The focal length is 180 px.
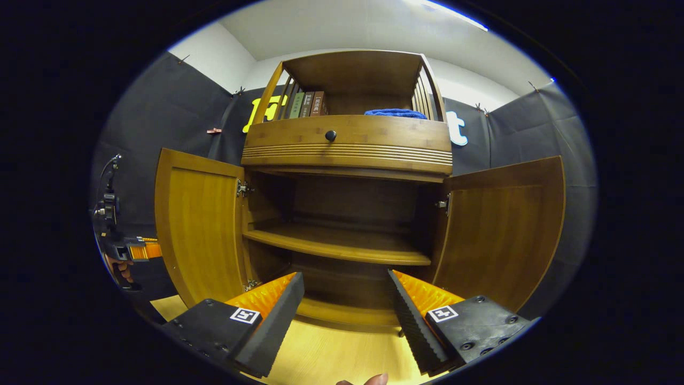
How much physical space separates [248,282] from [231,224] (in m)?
0.066

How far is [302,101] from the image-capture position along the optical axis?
176mm

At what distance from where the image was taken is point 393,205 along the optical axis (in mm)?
202

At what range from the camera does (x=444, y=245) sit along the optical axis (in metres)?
0.085

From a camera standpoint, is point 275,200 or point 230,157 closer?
point 275,200

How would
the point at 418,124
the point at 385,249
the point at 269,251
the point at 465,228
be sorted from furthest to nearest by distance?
the point at 269,251, the point at 385,249, the point at 418,124, the point at 465,228

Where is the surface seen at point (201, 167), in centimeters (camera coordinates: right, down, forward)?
(-8.4, -2.0, 7.4)

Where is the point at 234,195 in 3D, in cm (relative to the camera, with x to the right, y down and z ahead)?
(-8.2, -0.1, 10.9)

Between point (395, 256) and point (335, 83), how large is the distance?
0.766 feet

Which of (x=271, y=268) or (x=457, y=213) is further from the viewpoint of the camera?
(x=271, y=268)

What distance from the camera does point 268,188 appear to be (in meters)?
0.157

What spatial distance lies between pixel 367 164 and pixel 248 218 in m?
0.109

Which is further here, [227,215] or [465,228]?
[227,215]

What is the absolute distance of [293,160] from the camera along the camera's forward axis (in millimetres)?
103

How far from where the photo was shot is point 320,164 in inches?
3.97

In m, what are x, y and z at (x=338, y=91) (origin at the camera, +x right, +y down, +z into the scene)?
(-0.007, -0.169, 0.198)

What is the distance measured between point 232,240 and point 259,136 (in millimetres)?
92

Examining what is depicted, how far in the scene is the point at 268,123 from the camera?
0.108 meters

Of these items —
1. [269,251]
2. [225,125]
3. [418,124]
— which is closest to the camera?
[418,124]

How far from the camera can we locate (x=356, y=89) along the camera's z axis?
19.1cm

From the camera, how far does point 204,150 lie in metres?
0.219

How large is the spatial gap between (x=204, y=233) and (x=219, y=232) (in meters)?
0.014
